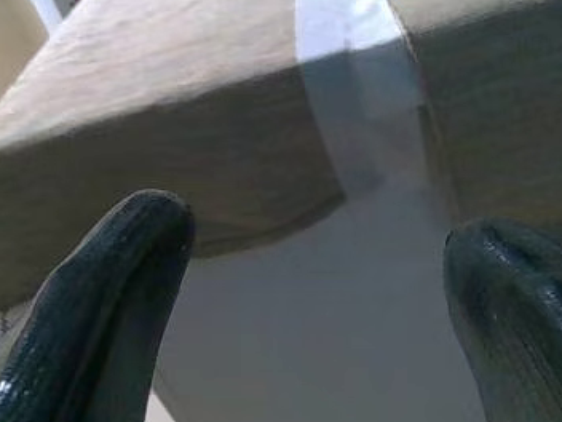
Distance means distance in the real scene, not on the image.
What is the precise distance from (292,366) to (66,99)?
0.736 ft

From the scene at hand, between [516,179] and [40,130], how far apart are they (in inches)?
8.95

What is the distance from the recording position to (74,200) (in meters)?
0.317

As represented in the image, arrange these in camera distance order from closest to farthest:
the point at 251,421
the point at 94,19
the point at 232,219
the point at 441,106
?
the point at 441,106 < the point at 232,219 < the point at 94,19 < the point at 251,421

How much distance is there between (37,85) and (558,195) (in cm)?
27.8

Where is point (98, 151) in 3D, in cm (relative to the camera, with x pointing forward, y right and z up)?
(30.2, -8.6, 2.8)

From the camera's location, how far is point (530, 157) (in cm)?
30.5

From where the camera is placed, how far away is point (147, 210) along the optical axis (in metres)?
0.091

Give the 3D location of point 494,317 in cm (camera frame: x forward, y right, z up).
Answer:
(8.6, 2.8, -1.4)

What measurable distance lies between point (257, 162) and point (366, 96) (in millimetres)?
59

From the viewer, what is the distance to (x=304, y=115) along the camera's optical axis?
0.291 meters

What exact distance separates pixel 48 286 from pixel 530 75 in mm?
249

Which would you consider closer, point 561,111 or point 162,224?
point 162,224

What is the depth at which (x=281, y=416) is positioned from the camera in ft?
1.561

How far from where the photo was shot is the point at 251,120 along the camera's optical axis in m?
0.292

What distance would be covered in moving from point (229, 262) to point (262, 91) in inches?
4.62

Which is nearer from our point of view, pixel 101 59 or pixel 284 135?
pixel 284 135

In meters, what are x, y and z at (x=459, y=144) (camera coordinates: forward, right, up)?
(0.299, 0.080, 0.030)

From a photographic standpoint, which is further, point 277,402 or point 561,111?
point 277,402

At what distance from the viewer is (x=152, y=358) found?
0.304ft

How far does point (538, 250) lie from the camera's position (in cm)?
8.5

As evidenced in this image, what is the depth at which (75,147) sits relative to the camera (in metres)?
0.302

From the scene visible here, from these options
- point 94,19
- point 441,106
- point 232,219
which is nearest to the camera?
point 441,106
